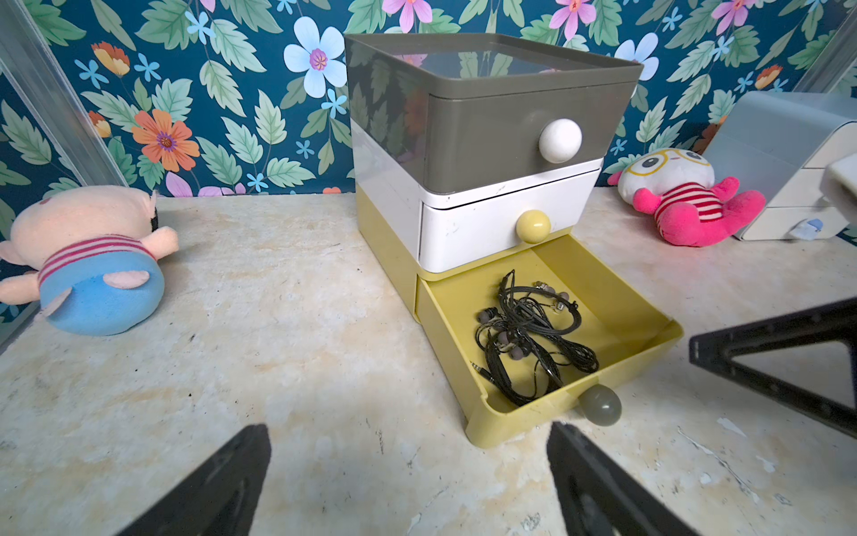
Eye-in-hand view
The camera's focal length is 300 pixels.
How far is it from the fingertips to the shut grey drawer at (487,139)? Roughly 7.4 inches.
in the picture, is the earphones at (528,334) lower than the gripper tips No.
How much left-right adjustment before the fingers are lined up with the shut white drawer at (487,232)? Right 2.5 inches.
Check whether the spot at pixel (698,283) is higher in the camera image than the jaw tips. Yes.
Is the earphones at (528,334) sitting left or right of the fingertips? Right.
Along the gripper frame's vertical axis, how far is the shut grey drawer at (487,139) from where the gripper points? Up 2.7 inches.
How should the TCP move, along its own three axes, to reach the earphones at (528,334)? Right 4.4 inches, then down 3.8 inches, then forward 6.8 inches.
